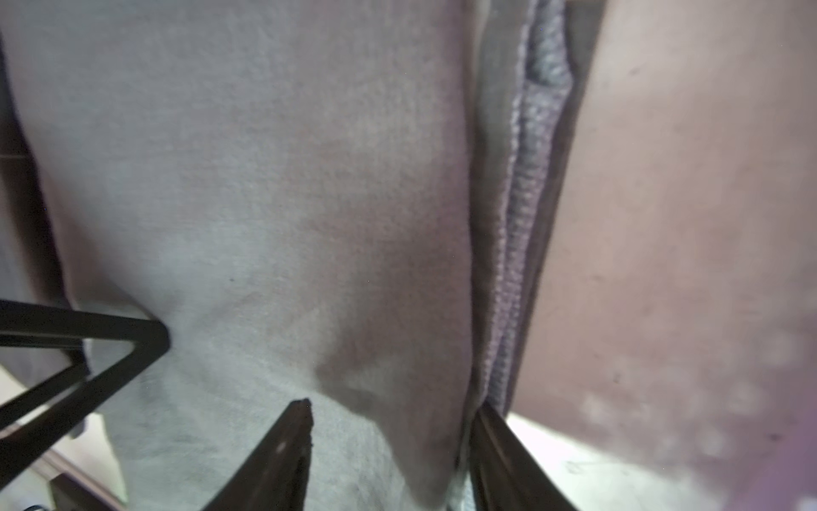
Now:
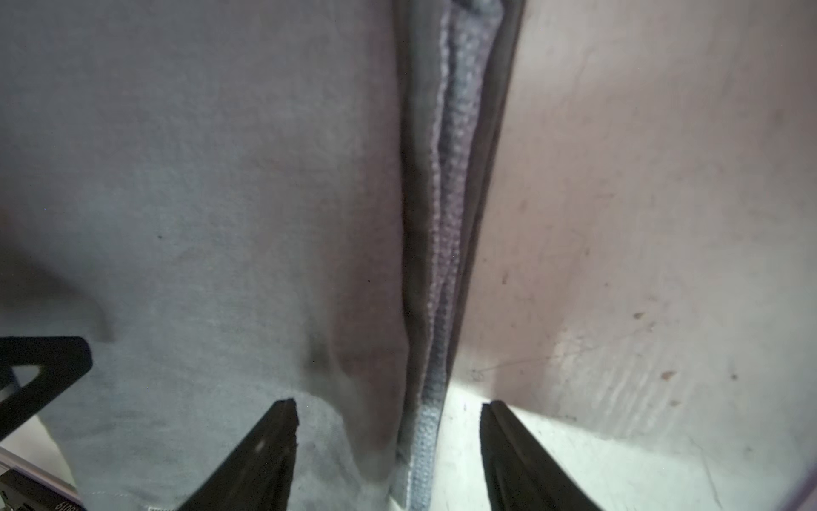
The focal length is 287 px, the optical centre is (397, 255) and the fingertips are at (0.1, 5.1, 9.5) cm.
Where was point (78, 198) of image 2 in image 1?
[161, 247]
